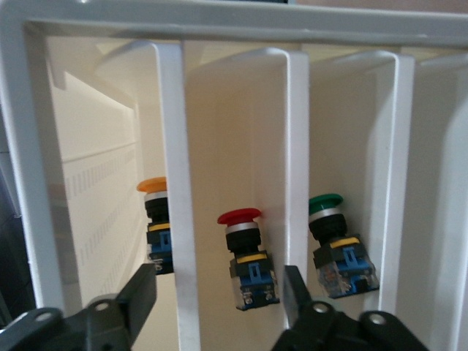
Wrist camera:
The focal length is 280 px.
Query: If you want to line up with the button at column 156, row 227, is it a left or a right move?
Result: left
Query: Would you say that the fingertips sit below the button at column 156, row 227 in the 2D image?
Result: yes
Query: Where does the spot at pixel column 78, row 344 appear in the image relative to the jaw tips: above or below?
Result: below
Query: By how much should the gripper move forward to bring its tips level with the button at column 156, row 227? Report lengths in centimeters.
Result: 5.6
